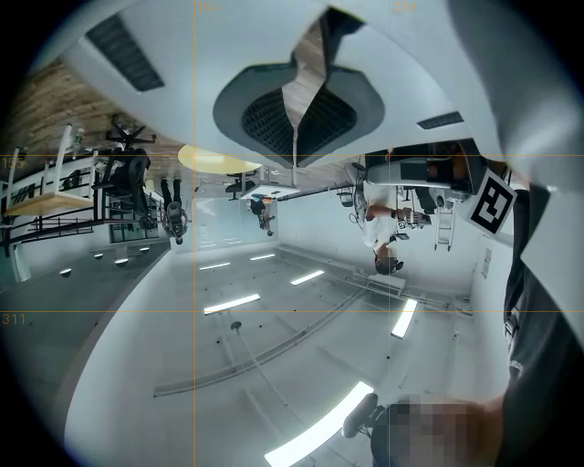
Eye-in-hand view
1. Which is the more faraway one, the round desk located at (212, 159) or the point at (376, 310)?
The point at (376, 310) sits farther back.
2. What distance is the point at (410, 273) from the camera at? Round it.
Its depth is about 3.1 metres.
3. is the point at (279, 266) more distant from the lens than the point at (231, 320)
yes
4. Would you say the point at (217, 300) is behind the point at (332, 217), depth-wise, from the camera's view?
no
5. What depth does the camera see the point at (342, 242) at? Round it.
The point at (342, 242) sits about 4.9 metres away.
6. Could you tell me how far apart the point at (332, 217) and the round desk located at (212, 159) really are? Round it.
Somewhere around 4.7 metres.
